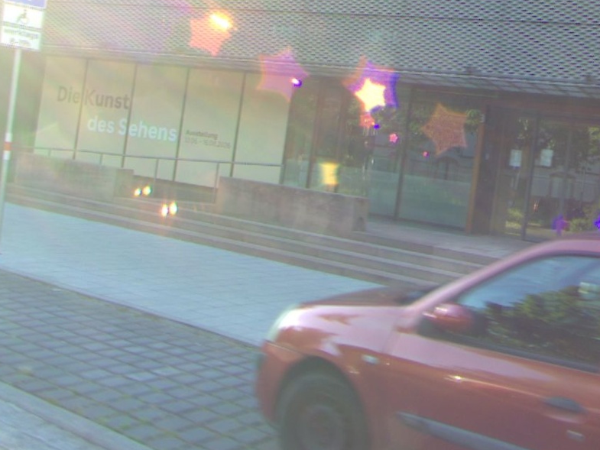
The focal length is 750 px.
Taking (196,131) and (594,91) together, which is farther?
(196,131)

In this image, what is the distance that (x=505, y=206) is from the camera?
1475 centimetres

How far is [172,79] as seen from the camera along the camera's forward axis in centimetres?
1827

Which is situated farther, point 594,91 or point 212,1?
point 212,1

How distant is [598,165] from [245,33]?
490 inches

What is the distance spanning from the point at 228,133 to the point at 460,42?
6035 millimetres

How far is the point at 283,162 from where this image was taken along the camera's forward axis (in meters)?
16.4

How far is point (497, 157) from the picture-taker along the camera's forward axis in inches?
545

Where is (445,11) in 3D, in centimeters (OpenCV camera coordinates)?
(268, -383, 1367)

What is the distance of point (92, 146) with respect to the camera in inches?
771

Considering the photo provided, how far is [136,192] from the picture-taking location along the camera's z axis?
1763cm

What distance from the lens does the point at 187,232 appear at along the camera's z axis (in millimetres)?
12731

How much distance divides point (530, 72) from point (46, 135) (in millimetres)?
12911

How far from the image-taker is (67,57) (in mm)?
19053

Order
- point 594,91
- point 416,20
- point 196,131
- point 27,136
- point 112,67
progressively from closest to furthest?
point 594,91, point 416,20, point 196,131, point 112,67, point 27,136

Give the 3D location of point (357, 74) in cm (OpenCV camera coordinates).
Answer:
(104, -265, 1376)

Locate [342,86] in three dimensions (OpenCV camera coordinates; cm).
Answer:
(88, -276, 1566)

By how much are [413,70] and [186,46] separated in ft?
20.7

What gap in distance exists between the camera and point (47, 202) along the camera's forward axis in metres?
15.4

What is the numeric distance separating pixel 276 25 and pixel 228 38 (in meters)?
1.17

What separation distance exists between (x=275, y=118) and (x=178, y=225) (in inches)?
168

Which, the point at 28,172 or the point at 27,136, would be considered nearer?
the point at 28,172

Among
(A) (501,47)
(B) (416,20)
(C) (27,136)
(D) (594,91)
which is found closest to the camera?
(D) (594,91)
